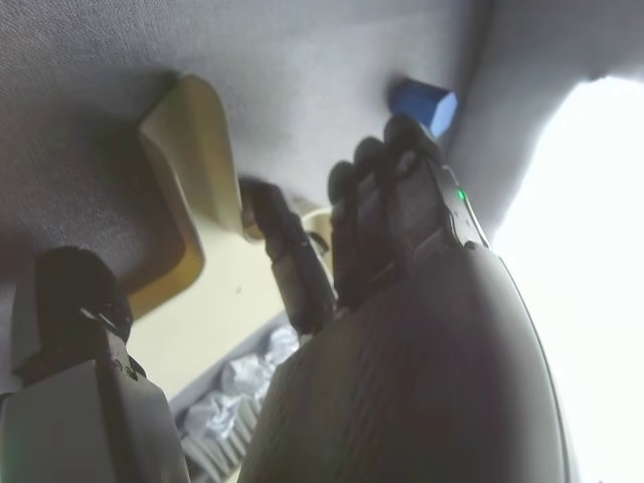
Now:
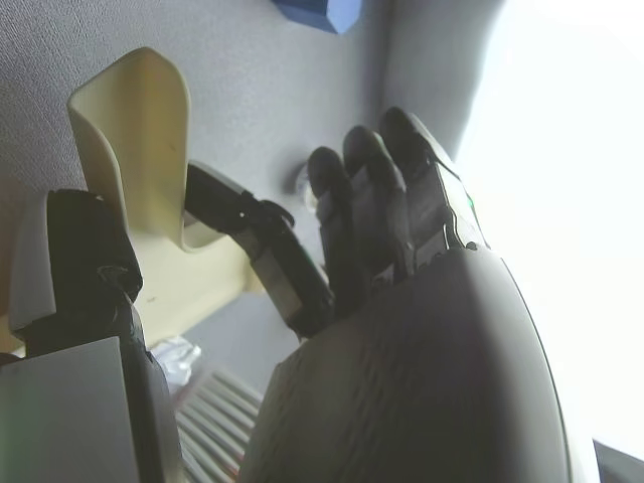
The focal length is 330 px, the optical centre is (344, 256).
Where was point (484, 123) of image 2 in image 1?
[533, 196]
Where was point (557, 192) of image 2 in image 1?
[594, 259]
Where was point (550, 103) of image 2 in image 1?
[591, 187]
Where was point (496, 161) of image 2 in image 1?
[541, 227]
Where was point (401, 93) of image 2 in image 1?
[464, 165]
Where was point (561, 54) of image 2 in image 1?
[602, 152]
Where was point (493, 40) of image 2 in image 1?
[545, 136]
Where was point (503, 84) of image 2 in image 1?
[551, 168]
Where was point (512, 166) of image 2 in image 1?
[555, 233]
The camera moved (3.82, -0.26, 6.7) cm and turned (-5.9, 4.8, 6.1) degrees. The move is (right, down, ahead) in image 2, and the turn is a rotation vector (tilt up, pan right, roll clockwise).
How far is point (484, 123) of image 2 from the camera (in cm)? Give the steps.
Match in image 1: (533, 196)
Lens distortion: small
Without the rotation = (533, 196) rotated by (5.9, -4.8, -6.1) degrees = (493, 145)
Shift in y = 145 - 123 = 22 px
Pixels from centre = 145 - 256 = -111 px
Depth = (focal length * move down - pixels from centre * move ahead) / shift = (330 * (-0.26) - (-111) * 6.7) / 22 = (-85.8 - (-743.7)) / 22 = 657.9 / 22 = 29.9 cm
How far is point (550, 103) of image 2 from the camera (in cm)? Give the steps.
Match in image 1: (591, 187)
Lens distortion: small
Without the rotation = (591, 187) rotated by (5.9, -4.8, -6.1) degrees = (547, 132)
Shift in y = 132 - 103 = 29 px
Pixels from centre = 132 - 256 = -124 px
Depth = (focal length * move down - pixels from centre * move ahead) / shift = (330 * (-0.26) - (-124) * 6.7) / 29 = (-85.8 - (-830.8)) / 29 = 745 / 29 = 25.7 cm
